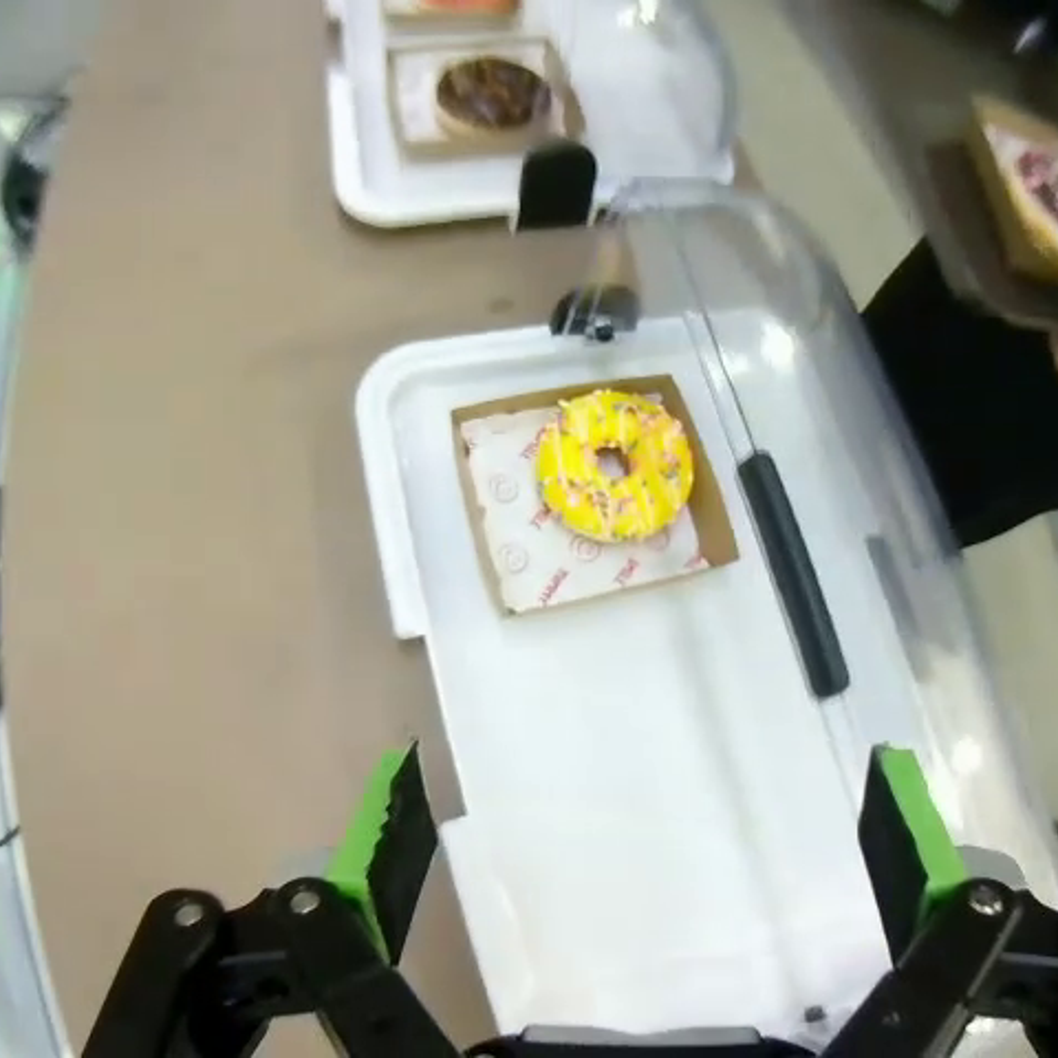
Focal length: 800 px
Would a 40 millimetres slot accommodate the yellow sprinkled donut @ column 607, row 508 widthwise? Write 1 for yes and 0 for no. 0
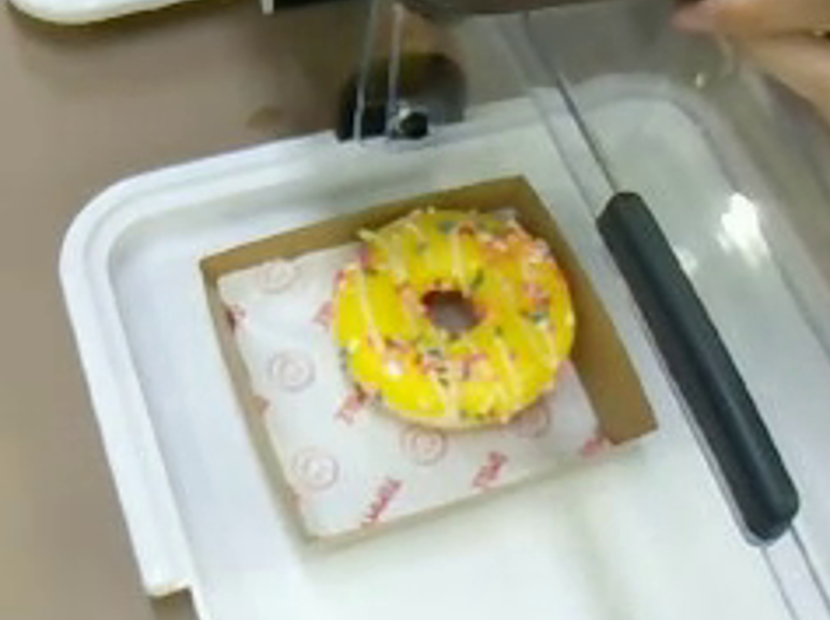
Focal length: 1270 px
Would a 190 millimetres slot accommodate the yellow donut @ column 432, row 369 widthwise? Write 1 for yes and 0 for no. 1
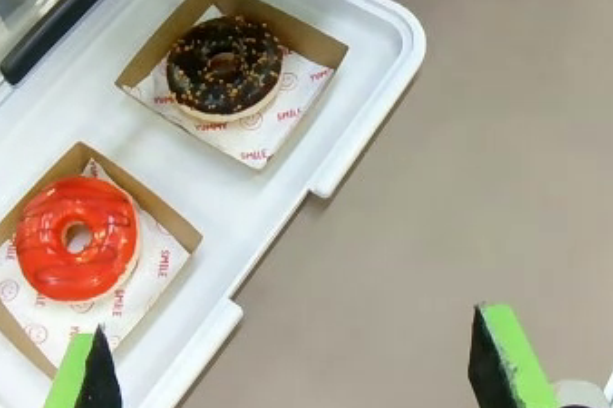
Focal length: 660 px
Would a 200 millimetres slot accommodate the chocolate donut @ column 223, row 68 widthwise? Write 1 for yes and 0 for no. 1
